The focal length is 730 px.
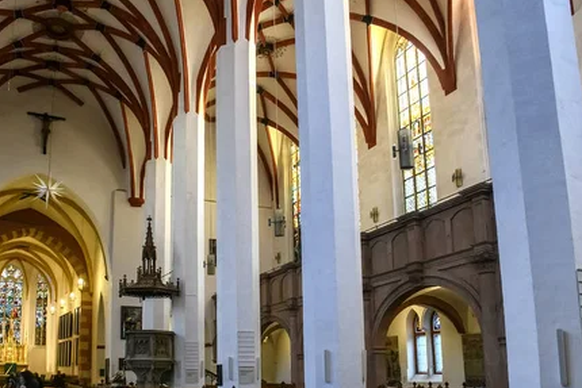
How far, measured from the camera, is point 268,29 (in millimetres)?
22378

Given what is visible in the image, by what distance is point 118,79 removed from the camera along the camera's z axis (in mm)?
25755

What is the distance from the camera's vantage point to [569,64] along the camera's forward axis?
6.52 m

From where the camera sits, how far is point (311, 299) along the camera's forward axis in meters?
10.6

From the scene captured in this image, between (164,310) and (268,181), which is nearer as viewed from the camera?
(164,310)

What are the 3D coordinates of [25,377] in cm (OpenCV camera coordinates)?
(-446, 308, 1221)

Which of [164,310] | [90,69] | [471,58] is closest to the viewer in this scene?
[471,58]

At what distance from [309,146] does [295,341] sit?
10.8m

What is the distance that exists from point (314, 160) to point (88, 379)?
25538 mm

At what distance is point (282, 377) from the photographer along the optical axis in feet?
91.0

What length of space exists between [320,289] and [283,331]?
59.4 ft

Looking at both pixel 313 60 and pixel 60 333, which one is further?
pixel 60 333

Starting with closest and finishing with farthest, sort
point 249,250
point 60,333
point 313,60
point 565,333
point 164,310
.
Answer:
point 565,333 < point 313,60 < point 249,250 < point 164,310 < point 60,333

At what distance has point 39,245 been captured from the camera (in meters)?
41.5

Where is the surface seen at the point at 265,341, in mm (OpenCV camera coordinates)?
(-982, 5759, 28642)

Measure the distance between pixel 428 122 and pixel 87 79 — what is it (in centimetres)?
1431

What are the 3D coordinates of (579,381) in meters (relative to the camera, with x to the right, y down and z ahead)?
(2.33, 1.51, 5.97)

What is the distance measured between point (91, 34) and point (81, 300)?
15761mm

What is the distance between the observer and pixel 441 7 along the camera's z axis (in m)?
18.3

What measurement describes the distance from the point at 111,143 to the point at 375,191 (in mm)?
13225

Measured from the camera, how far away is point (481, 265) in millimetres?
12977

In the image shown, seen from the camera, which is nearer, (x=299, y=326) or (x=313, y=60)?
(x=313, y=60)

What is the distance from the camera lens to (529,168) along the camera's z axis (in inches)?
251
